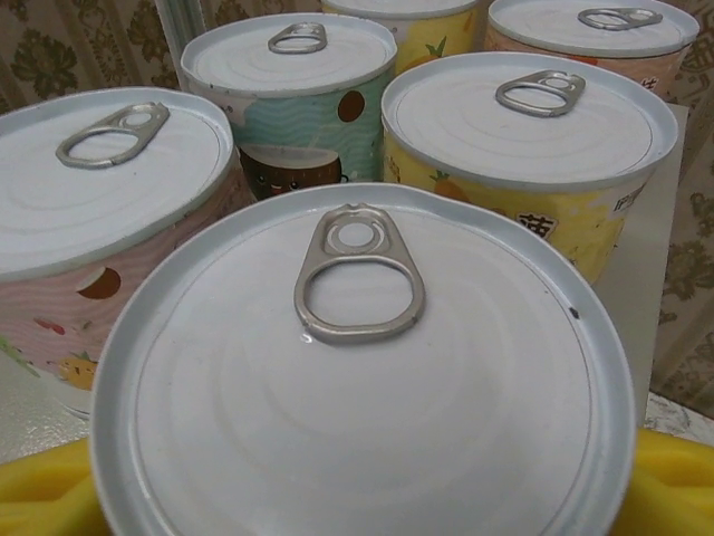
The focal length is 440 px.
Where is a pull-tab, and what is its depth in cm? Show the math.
Location: (328, 251)
Edges: (295, 306), (407, 251)
Size in pixels = sqrt((407 - 295)^2 + (306 - 251)^2) = 125 px
Actual size ≈ 2.2 cm
Distance from the camera = focal length * actual size / size in pixels = 440 * 2.2 / 125 = 7.7 cm
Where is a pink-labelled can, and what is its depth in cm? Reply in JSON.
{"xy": [115, 173], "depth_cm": 10.1}
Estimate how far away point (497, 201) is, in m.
0.098
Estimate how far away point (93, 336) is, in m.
0.093
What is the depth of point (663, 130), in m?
0.106
